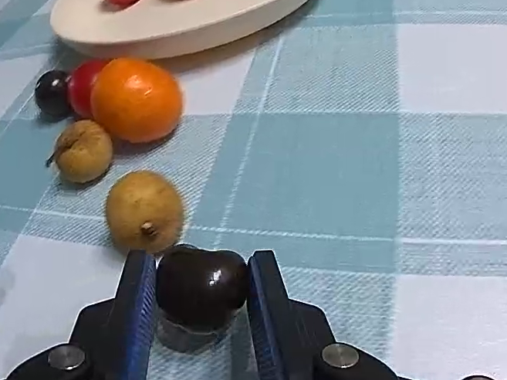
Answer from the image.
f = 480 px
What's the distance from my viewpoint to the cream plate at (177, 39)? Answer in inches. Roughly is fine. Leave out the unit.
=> 9
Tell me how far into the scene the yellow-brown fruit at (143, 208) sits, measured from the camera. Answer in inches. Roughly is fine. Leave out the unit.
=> 6
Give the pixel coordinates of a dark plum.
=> (201, 286)
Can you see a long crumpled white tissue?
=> No.
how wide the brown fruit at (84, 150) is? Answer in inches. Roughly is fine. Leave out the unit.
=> 1
